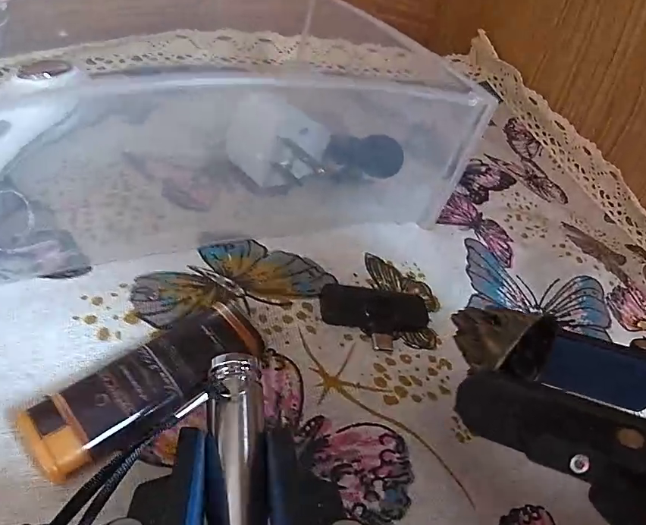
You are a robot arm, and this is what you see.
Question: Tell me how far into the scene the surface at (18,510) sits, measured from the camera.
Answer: 0.090 m

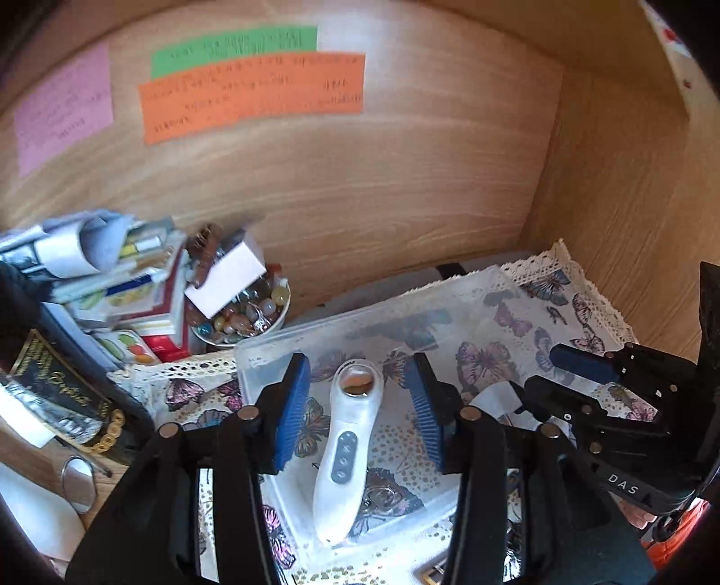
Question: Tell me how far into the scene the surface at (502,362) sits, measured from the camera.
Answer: 0.265 m

